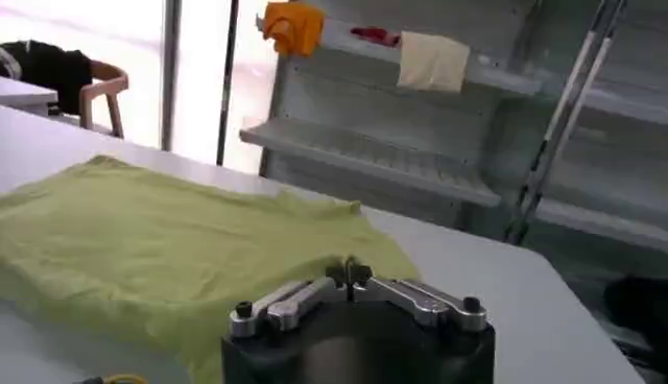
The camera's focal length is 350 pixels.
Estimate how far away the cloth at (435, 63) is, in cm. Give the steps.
Real size ≈ 19.0 cm
Endpoints: (401, 59), (466, 67)
Size in pixels = sqrt((466 - 401)^2 + (67 - 59)^2) = 65 px
Depth = focal length * real size / size in pixels = 350 * 19.0 / 65 = 102.3 cm
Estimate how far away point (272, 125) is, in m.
1.329
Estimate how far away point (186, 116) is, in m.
1.867
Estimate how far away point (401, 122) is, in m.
1.446
